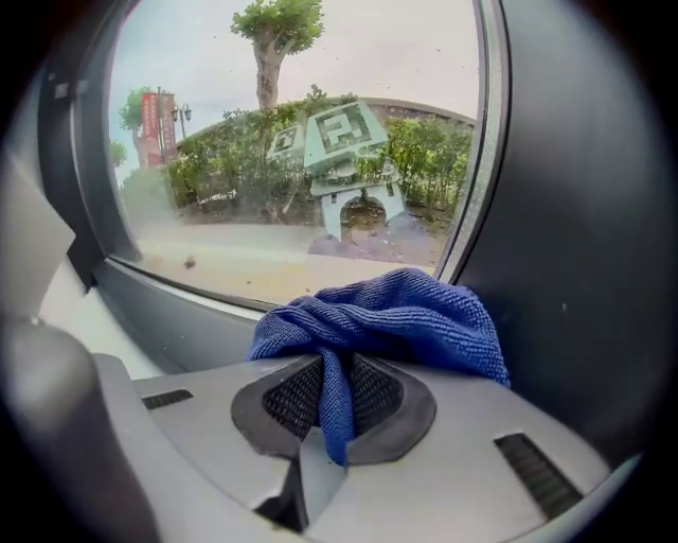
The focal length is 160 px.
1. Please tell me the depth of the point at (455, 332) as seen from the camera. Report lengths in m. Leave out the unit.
0.061
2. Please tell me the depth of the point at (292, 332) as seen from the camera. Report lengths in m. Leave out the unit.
0.086
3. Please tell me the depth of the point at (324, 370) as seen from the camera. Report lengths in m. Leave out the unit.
0.085
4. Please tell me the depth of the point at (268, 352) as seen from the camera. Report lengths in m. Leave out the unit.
0.078
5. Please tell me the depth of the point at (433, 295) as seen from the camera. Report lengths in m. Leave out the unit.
0.073
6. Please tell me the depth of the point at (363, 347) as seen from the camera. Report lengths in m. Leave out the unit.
0.090
